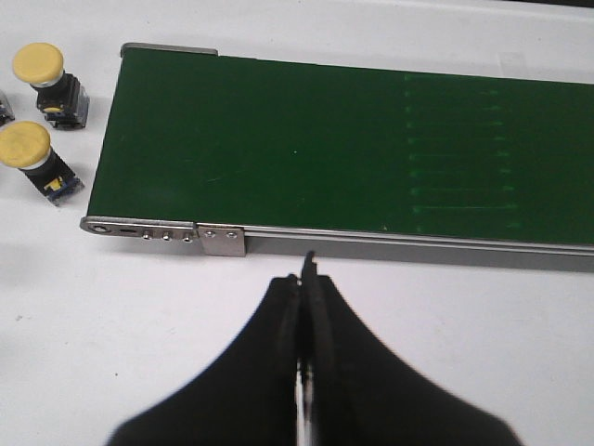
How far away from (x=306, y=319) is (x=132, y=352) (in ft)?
0.97

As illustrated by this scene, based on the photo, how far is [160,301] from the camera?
37.1 cm

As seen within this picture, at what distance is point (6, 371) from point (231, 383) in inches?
14.23

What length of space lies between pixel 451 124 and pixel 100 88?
327mm

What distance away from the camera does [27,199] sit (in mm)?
395

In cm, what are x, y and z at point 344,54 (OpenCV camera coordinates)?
(5.0, -15.7, 48.4)

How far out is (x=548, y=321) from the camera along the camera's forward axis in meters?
0.39

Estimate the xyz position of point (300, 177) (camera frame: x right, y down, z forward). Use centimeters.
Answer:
(0.2, -1.9, 34.6)

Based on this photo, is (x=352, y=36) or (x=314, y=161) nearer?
(x=314, y=161)

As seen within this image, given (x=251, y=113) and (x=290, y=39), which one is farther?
(x=290, y=39)

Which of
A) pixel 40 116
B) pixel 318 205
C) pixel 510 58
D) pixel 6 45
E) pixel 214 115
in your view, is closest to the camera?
pixel 318 205

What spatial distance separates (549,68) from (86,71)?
483 millimetres

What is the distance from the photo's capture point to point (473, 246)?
0.34 m

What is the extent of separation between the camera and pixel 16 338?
0.35 metres

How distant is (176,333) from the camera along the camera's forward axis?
362mm

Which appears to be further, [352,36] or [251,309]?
[352,36]

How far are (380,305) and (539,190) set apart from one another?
0.15 meters

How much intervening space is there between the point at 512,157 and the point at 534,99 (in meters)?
0.06

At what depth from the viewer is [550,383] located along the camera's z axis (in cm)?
36.9

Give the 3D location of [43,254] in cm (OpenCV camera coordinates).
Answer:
(-21.0, 4.3, 37.8)

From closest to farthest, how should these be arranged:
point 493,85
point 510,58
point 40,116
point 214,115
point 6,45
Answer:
point 214,115 → point 493,85 → point 40,116 → point 6,45 → point 510,58

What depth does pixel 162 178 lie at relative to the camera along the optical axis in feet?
1.10

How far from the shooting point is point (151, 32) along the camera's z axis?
473 mm
